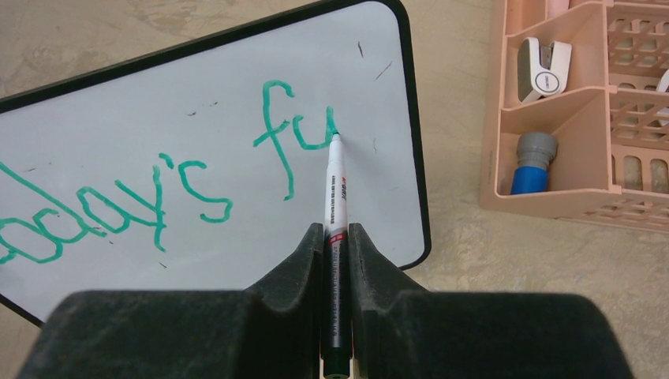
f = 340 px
sensor-to-pixel (50,28) distance (cm)	41.4
pixel (50,28) → pixel (515,35) length (cm)	53.1
camera depth of pixel (520,228) (cm)	31.9
pixel (515,35) z-depth (cm)	32.0
distance camera to pixel (319,321) (cm)	9.5
distance from pixel (255,35) to pixel (520,228) (cm)	28.2
pixel (353,108) z-depth (cm)	18.8
estimated depth of pixel (292,35) (cm)	16.2
